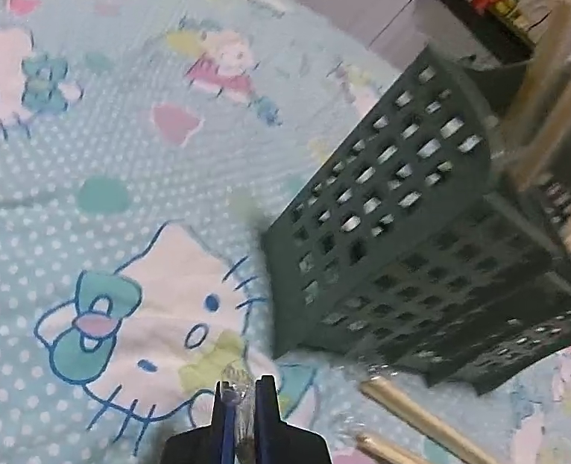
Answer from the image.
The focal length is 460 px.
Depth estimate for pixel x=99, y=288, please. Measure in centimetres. I'd say 15.1 centimetres.
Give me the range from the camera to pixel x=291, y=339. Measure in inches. Estimated at 7.2 inches.
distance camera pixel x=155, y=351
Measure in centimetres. I'd say 14.9 centimetres.
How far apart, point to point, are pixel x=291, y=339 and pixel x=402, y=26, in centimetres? Around 130.8 centimetres, point to point.
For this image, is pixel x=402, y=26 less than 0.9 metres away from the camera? no
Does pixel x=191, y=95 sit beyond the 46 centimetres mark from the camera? no
